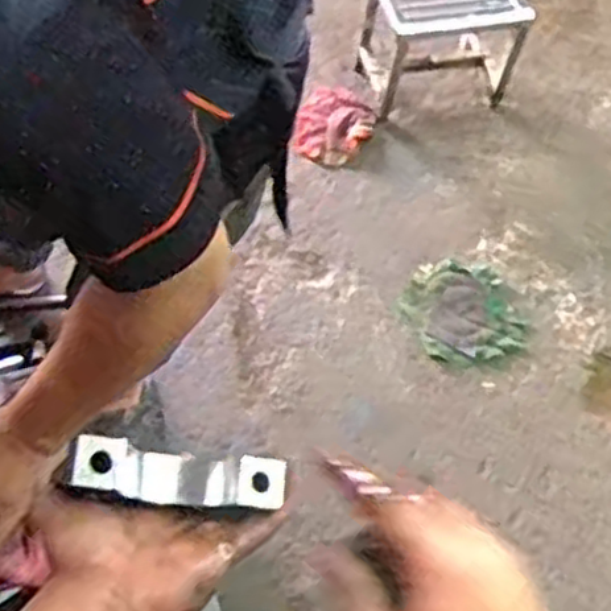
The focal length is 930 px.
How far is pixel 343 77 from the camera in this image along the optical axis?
2109 mm

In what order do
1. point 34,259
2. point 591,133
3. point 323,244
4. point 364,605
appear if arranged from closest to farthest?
point 364,605 → point 34,259 → point 323,244 → point 591,133

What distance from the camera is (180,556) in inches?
19.76

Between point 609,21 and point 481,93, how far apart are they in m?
0.55

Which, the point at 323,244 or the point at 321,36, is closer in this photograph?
the point at 323,244

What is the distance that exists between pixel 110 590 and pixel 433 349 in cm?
132.1

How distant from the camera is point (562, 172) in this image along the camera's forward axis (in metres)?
1.99

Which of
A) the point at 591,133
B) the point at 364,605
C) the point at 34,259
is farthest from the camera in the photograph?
the point at 591,133

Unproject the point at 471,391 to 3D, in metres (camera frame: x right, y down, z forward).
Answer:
(0.300, 0.154, 1.703)

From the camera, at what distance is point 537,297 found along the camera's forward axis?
6.014ft

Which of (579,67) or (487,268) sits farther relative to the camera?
(579,67)

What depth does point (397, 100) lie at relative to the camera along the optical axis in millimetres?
2038

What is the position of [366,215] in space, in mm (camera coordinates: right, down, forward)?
(125, -185, 1913)

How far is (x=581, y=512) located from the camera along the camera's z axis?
1.61 m

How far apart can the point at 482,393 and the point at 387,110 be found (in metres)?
0.69

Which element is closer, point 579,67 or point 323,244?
point 323,244

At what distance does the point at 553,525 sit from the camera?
1.59m

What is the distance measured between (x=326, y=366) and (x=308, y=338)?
0.06 m

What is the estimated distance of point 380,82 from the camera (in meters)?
2.02

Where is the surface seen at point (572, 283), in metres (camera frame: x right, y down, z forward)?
(0.527, -0.046, 1.858)

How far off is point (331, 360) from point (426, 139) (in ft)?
2.24

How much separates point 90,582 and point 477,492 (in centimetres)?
122.0

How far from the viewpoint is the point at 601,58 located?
2.22 metres
